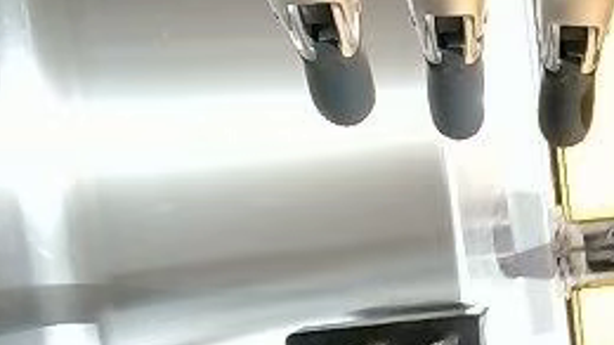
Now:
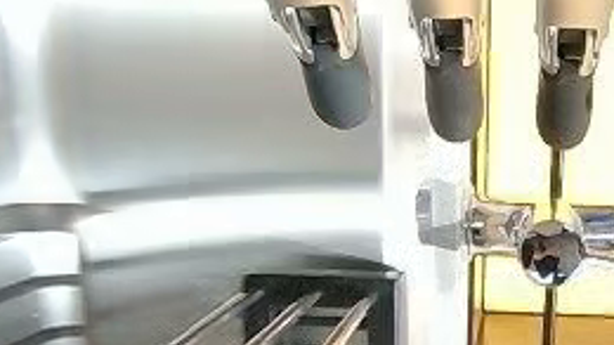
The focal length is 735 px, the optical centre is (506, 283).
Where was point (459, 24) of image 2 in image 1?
on the gripper
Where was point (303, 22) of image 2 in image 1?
on the gripper
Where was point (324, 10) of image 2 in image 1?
on the gripper
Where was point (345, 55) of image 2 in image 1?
on the gripper
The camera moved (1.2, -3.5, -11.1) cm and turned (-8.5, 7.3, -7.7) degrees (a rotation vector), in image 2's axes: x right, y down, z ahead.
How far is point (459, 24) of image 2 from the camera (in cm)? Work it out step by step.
Same point in image 1: it moves with the camera, so can't triangulate
Depth ~ 16.3 cm
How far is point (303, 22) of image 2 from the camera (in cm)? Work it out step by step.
Same point in image 1: it moves with the camera, so can't triangulate
Depth ~ 14.7 cm
